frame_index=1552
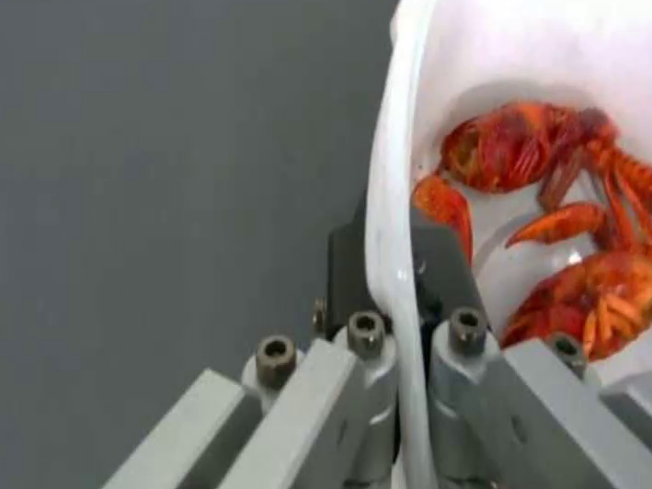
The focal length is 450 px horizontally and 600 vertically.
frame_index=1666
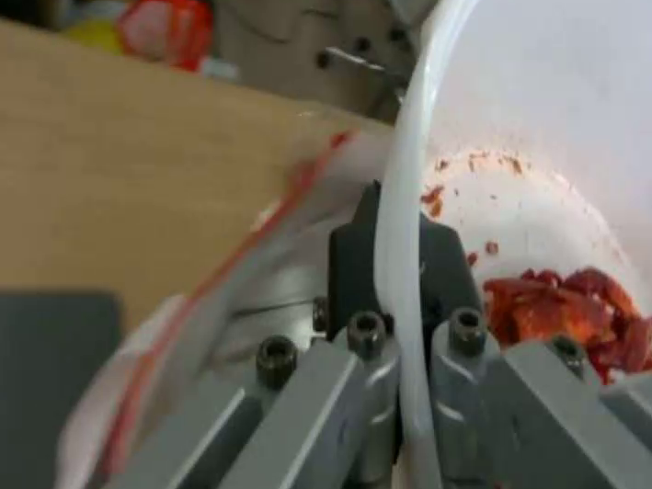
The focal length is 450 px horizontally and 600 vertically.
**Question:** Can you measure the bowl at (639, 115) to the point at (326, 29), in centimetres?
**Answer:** 225.9

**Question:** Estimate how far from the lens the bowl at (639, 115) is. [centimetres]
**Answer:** 21.3

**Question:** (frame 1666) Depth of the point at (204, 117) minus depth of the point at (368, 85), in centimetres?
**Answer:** -168.7

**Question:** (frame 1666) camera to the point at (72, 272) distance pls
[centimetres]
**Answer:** 41.9

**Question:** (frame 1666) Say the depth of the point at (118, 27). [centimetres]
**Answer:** 128.0

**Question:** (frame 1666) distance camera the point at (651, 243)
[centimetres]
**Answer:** 22.9

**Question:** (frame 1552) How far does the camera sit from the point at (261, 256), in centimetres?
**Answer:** 21.3

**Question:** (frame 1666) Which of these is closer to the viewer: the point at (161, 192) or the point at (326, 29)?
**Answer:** point at (161, 192)

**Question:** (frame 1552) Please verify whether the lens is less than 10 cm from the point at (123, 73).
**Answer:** no

